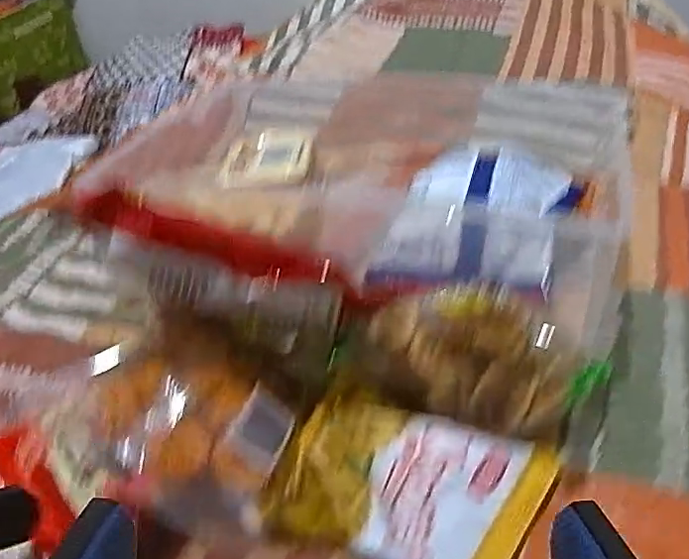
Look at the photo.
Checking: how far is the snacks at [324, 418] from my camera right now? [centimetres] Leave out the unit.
19.8
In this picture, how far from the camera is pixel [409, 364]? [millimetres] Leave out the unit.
212
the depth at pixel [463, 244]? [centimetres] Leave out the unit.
23.0
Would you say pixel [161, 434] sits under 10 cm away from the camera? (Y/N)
N.
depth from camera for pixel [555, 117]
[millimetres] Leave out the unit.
452
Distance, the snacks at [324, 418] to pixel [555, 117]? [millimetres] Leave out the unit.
353
